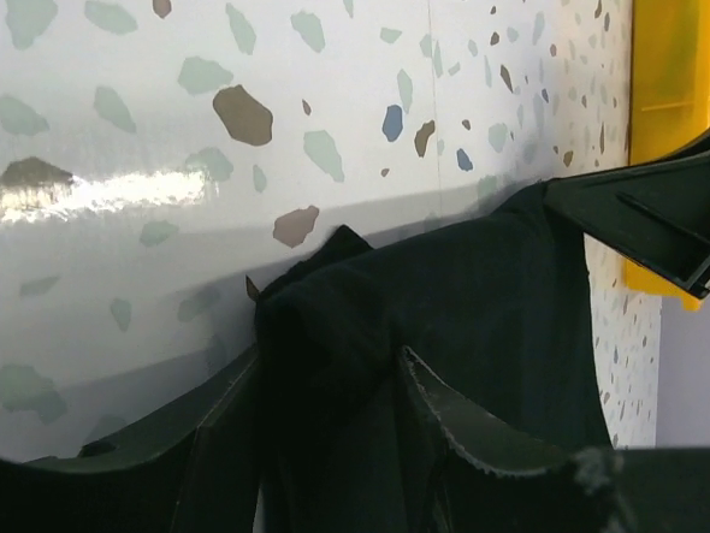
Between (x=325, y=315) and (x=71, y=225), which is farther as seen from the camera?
(x=325, y=315)

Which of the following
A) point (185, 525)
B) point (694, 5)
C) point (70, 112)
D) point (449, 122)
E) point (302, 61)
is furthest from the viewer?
point (694, 5)

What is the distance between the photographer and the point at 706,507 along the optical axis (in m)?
0.03

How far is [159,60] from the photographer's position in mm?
122

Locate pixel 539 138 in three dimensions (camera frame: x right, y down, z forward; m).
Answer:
(0.117, -0.080, 0.295)

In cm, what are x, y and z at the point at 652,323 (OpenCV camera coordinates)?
(37.4, 7.1, 57.9)

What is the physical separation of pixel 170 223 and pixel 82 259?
0.078 feet

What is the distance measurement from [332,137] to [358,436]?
10.9 cm

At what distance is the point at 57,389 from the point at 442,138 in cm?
17.8

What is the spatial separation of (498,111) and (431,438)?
0.22m

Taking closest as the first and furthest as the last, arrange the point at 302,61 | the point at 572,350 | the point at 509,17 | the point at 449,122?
the point at 302,61 → the point at 449,122 → the point at 509,17 → the point at 572,350

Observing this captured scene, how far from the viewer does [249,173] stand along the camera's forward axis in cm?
14.4

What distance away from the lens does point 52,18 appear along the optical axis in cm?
10.5

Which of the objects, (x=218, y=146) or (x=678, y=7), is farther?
(x=678, y=7)

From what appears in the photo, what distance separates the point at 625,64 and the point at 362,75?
1.164 feet

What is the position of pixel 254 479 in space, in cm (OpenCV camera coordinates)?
(-2.5, 5.3, 11.4)

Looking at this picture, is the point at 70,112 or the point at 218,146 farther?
the point at 218,146

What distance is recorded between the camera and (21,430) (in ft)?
0.34

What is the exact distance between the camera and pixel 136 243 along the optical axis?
12.1 centimetres

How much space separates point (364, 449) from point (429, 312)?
0.06 metres

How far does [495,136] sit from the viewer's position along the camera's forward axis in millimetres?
253

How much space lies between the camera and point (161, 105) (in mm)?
123

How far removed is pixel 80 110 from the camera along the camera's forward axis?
4.32 inches
